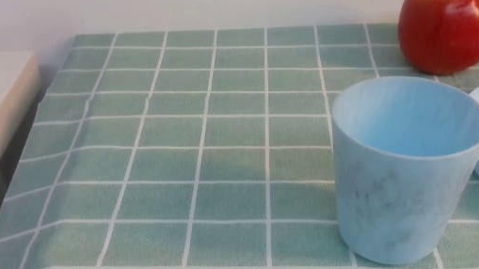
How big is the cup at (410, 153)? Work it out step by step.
Actual size ≈ 10.7 cm
Edge pixels: (410, 76), (410, 262)
Size in the image = 262 − 76 = 186 px
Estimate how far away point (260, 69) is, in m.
0.533
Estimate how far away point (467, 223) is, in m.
0.363
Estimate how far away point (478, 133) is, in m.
0.295
